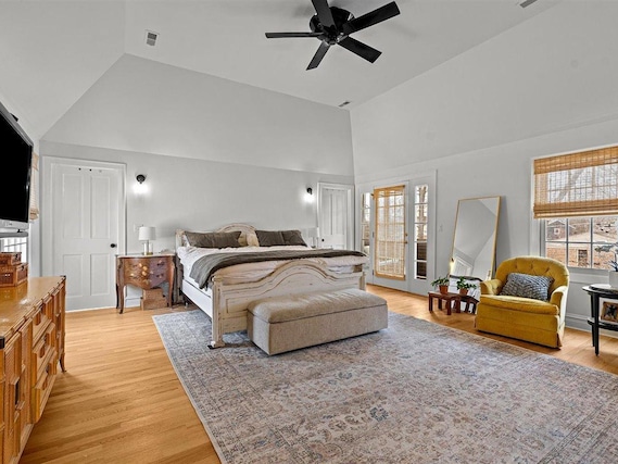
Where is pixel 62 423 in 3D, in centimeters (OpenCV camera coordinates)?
(-149, 116, 195)

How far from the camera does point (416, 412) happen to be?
2062 millimetres

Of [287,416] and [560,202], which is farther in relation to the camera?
[560,202]

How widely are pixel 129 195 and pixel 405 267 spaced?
4.78m

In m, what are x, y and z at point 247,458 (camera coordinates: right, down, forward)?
(-0.32, 1.16, 1.66)

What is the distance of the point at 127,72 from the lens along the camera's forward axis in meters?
4.02

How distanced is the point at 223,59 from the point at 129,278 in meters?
3.13

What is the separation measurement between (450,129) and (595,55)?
1.79 metres

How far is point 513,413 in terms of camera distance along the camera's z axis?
205 centimetres

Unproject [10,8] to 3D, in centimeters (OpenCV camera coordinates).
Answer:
(-198, -148, 213)

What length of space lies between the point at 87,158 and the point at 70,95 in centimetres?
107

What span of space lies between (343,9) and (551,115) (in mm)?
2747

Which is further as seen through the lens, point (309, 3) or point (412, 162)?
point (412, 162)

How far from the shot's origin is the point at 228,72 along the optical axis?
424 centimetres

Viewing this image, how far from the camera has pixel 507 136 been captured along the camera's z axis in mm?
4330

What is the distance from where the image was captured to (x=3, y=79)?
2661 mm

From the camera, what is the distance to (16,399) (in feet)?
4.82

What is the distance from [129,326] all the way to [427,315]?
3.79 metres

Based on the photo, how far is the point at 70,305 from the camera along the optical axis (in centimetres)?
448

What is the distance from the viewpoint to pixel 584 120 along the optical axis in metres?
3.64

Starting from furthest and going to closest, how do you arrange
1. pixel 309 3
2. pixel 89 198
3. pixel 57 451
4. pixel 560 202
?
pixel 89 198 → pixel 560 202 → pixel 309 3 → pixel 57 451

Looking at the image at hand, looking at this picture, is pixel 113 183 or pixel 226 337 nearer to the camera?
pixel 226 337

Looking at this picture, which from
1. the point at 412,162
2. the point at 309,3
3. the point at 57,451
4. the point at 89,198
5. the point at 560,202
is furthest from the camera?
the point at 412,162
